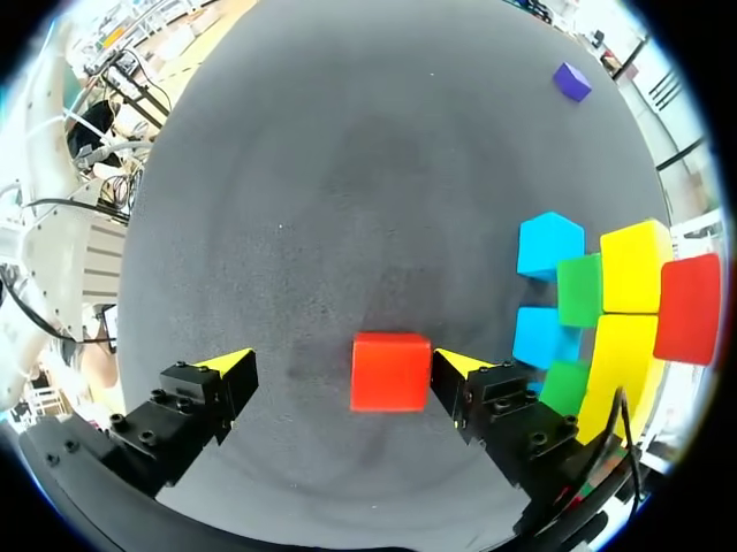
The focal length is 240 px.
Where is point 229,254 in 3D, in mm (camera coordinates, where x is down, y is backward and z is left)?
(-7, -126, 70)

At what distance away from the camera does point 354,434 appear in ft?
0.365

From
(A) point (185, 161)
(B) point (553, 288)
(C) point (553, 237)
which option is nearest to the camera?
(C) point (553, 237)

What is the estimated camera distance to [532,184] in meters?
0.120

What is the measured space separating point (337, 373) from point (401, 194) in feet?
0.323

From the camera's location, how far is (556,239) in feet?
0.283

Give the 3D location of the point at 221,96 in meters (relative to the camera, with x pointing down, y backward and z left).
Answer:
(-0.143, -0.143, 0.109)

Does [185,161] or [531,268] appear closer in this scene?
[531,268]

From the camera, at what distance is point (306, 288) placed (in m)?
0.121

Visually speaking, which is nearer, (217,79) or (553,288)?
(553,288)

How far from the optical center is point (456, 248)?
119mm

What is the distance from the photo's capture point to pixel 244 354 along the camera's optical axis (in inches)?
3.72

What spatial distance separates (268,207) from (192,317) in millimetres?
82

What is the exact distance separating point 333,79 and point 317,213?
107 mm

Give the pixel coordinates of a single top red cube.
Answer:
[688, 307]

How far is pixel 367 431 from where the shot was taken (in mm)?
111

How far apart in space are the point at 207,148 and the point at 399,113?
133 millimetres

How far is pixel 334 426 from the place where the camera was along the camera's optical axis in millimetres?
112
